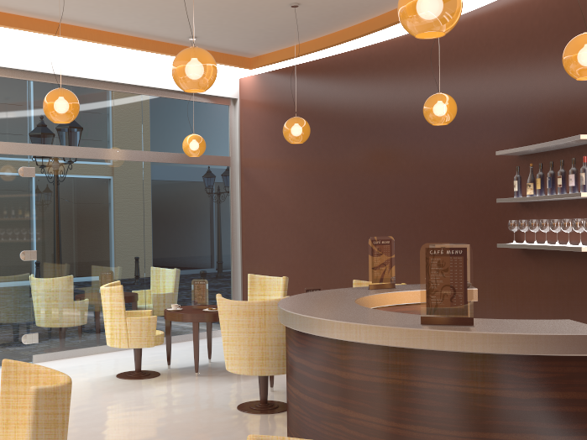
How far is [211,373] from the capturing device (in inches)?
319

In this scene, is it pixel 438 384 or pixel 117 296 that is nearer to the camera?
pixel 438 384

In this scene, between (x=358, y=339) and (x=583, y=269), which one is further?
(x=583, y=269)

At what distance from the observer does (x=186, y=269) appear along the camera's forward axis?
34.1 feet

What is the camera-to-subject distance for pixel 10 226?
856 cm

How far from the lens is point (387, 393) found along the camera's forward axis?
3.84m

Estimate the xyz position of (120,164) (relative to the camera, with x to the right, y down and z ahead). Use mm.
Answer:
(-2270, -734, 9663)

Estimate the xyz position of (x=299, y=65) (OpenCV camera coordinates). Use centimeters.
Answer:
(7, -209, 1017)

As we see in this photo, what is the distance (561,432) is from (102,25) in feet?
23.1

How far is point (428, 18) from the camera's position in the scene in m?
3.46

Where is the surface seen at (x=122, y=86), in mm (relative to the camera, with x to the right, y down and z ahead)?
(-2251, -1750, 9691)

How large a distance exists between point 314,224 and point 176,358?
2.56m

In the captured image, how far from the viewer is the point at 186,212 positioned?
10431 millimetres

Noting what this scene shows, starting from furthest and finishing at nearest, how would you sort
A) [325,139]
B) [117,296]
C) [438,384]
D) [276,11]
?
1. [325,139]
2. [276,11]
3. [117,296]
4. [438,384]

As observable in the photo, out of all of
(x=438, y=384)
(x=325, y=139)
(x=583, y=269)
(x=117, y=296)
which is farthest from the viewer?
(x=325, y=139)

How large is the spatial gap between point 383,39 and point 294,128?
2147 mm

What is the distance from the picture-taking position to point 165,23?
8.67m

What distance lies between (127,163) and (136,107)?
0.76 m

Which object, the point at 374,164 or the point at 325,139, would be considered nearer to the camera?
the point at 374,164

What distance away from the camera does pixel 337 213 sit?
9.68m

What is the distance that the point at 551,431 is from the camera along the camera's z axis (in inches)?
139

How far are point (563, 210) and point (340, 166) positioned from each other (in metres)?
3.51

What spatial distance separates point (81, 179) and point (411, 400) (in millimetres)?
6533
